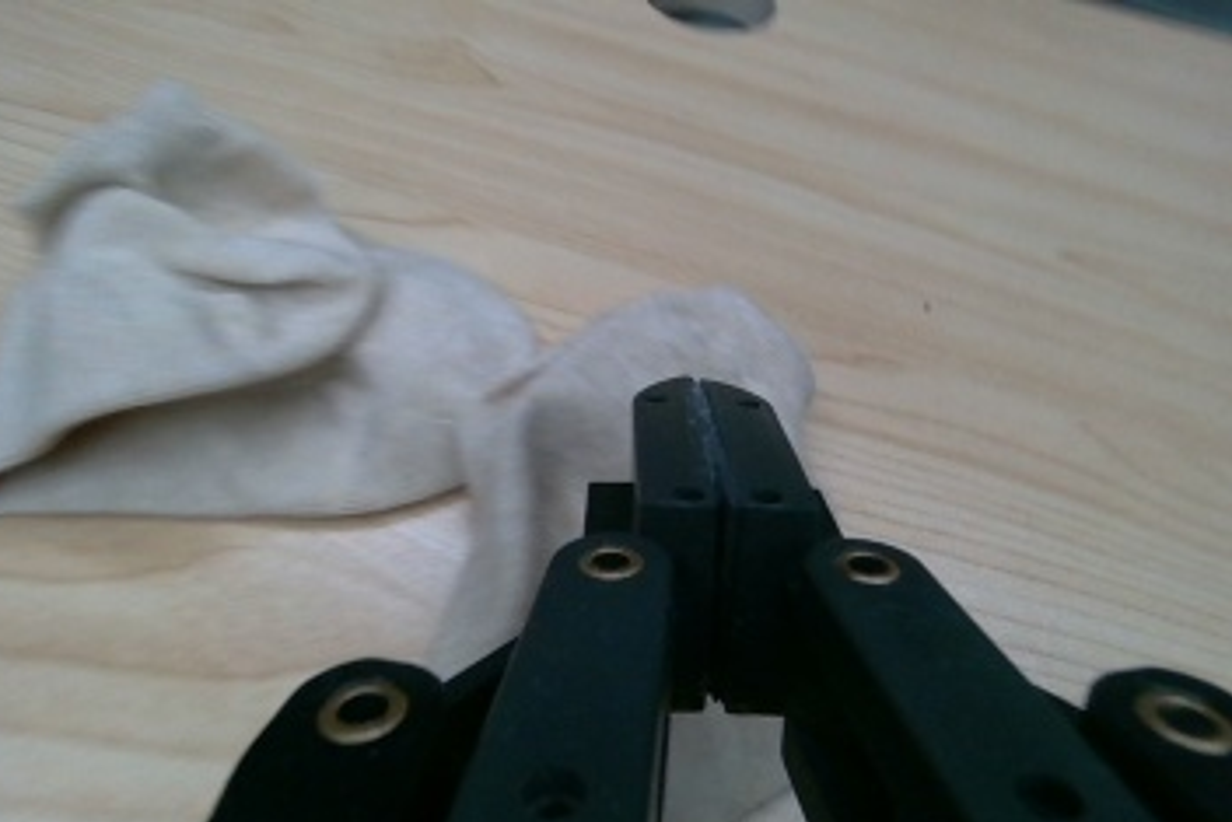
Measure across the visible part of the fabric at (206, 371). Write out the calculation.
Actual size ≈ 8.0 cm
Edges: (37, 274), (423, 495)
Size in the image = sqrt((423 - 37)^2 + (495 - 274)^2) = 445 px
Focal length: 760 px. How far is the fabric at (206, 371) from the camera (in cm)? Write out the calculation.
Depth = focal length * actual size / size in the image = 760 * 8.0 / 445 = 13.7 cm
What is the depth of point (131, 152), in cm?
14.3
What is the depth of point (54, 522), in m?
0.136
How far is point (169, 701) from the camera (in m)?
0.121
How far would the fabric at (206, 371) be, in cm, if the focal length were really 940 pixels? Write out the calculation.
Depth = focal length * actual size / size in the image = 940 * 8.0 / 445 = 16.9 cm
